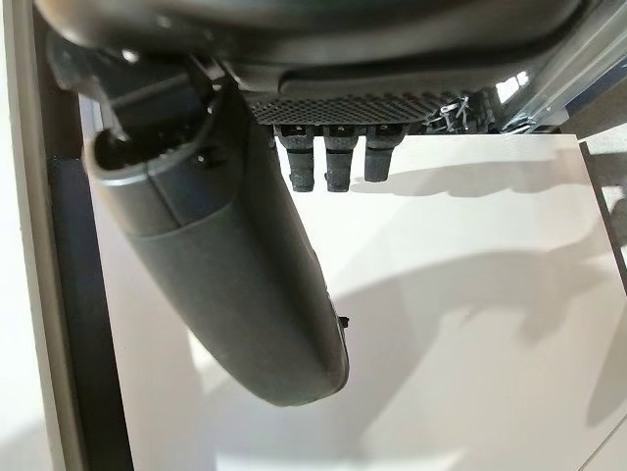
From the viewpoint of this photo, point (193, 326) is 69 millimeters away.
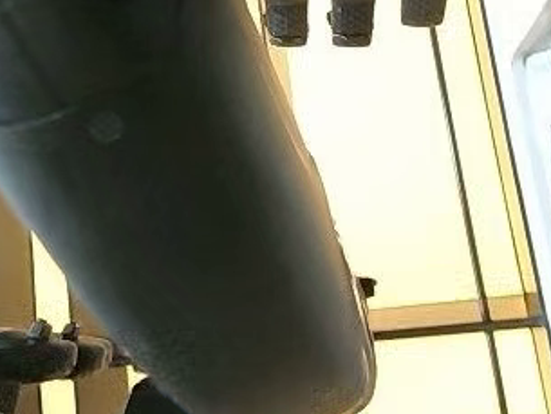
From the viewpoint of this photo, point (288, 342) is 76 millimeters away.
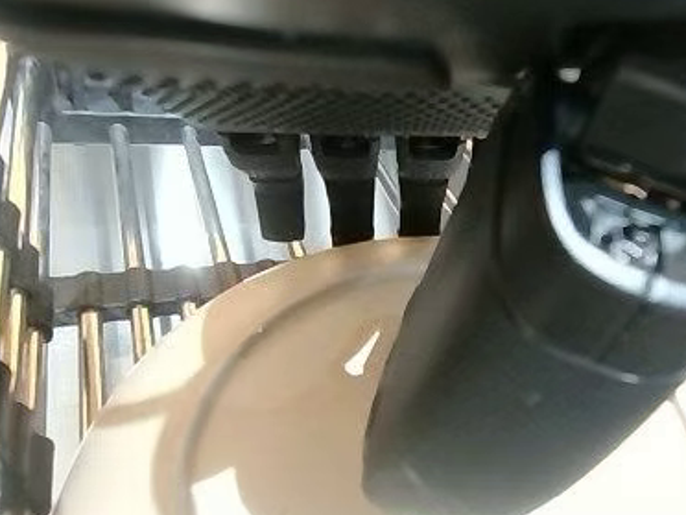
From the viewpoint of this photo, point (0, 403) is 118 millimeters away.
